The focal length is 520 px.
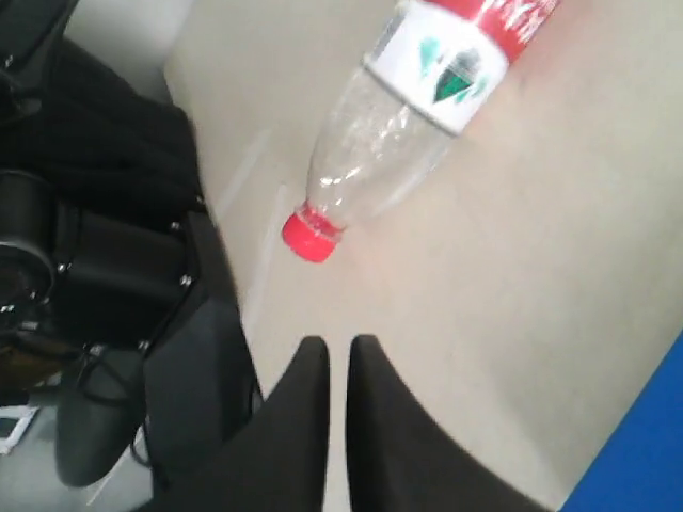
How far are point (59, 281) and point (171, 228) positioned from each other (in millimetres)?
104

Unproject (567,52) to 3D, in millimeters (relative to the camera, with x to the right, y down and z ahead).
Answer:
(107, -84, 248)

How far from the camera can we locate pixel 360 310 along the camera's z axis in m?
0.31

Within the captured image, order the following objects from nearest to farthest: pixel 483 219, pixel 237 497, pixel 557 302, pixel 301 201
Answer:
pixel 237 497 < pixel 557 302 < pixel 483 219 < pixel 301 201

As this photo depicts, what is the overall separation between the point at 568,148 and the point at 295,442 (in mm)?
203

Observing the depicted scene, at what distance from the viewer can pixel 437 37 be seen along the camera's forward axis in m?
0.23

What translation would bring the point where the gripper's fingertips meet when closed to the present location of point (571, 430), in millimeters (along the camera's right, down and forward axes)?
(88, 43, 80)

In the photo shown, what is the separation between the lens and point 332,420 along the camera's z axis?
0.11 meters

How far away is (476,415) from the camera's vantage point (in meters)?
0.23

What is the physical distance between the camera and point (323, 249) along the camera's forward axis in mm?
284

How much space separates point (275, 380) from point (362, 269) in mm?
101

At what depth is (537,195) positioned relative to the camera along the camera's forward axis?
0.786 ft

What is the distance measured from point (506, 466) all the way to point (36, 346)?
1.270 ft

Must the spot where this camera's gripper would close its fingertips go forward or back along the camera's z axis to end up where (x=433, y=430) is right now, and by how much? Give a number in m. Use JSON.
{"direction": "back", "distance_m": 0.040}

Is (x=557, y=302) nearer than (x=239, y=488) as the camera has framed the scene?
No

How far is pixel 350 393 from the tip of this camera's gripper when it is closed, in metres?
0.03

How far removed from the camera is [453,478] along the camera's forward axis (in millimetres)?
67

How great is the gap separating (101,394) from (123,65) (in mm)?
496

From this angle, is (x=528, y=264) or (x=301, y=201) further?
(x=301, y=201)

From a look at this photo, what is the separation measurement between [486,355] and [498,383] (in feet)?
0.04

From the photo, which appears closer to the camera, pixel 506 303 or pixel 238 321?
pixel 506 303

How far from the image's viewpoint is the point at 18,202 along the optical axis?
0.37 m

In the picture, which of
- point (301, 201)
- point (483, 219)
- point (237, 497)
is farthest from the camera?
point (301, 201)

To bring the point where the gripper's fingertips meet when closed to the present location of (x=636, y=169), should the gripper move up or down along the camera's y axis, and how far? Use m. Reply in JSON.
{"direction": "up", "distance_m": 0.057}

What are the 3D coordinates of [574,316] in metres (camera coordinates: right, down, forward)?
(0.094, 0.033, 0.212)

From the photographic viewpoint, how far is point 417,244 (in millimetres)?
288

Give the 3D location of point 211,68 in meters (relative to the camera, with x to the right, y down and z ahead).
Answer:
(-0.152, -0.196, 0.628)
